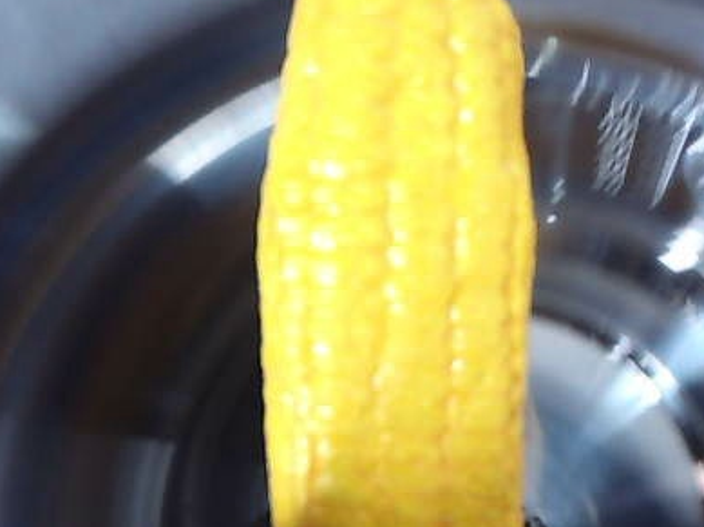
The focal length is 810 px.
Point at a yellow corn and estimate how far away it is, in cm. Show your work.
Position in the image: (397, 227)
Edges: (265, 376), (523, 376)
Size in pixels = 523 − 265 = 258 px
Actual size ≈ 3.6 cm
Depth = focal length × actual size / size in pixels = 810 × 3.6 / 258 = 11.3 cm
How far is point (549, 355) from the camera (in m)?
0.258
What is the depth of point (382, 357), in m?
0.106
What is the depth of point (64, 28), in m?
0.336
